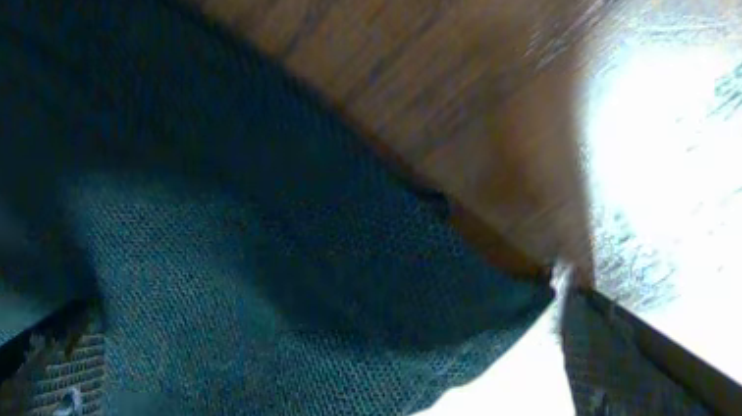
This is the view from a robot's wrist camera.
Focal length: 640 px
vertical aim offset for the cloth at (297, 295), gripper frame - Up 0.8 cm.
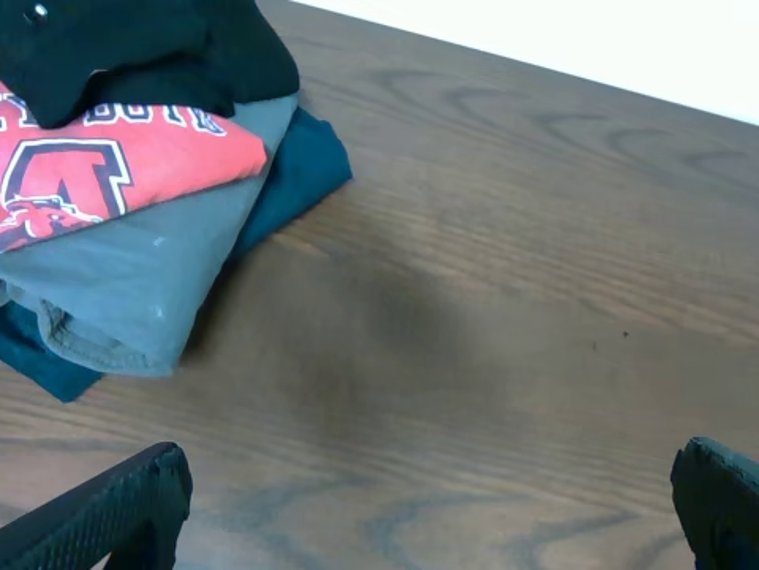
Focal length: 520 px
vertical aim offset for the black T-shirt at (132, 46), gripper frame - Up 6.6 cm.
